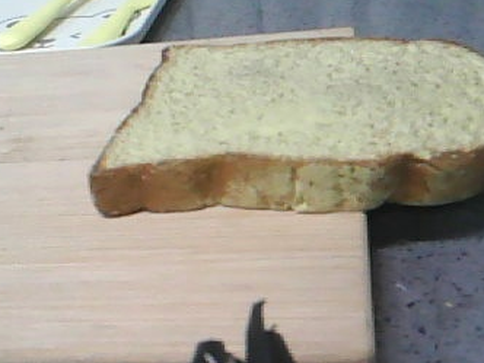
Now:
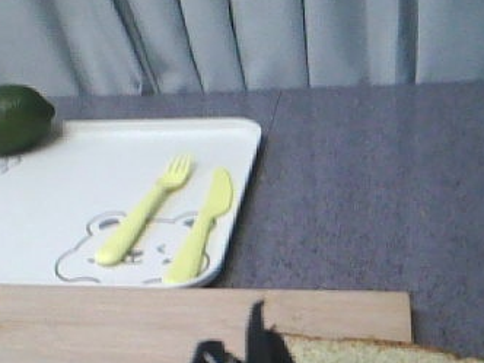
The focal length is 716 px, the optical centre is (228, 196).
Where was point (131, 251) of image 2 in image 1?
[41, 39]
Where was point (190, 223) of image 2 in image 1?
[109, 16]
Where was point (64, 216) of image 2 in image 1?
out of view
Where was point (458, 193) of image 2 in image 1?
out of view
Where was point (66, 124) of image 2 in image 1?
out of view
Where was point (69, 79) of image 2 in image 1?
out of view
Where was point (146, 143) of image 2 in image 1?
out of view
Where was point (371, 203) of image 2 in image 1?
out of view
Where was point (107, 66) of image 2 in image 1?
out of view
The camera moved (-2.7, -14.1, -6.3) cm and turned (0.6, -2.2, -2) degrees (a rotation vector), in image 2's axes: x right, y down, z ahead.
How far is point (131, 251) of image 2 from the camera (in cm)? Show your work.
Match in image 1: (41, 39)
Lens distortion: small
With the camera's turn undone = (41, 39) rotated by (-0.6, 2.2, 2) degrees = (76, 42)
Shift in y = 42 - 251 = -209 px
Pixels from centre = 42 - 196 = -154 px
Depth = (focal length * move down - pixels from centre * move ahead) / shift = (716 * (-14.1) - (-154) * (-6.3)) / (-209) = (-10095.6 - 970.2) / (-209) = -11065.8 / (-209) = 52.9 cm
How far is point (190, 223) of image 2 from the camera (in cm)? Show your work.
Match in image 1: (109, 16)
Lens distortion: small
With the camera's turn undone = (109, 16) rotated by (-0.6, 2.2, 2) degrees = (144, 21)
Shift in y = 21 - 223 = -202 px
Pixels from centre = 21 - 196 = -175 px
Depth = (focal length * move down - pixels from centre * move ahead) / shift = (716 * (-14.1) - (-175) * (-6.3)) / (-202) = (-10095.6 - 1102.5) / (-202) = -11198.1 / (-202) = 55.4 cm
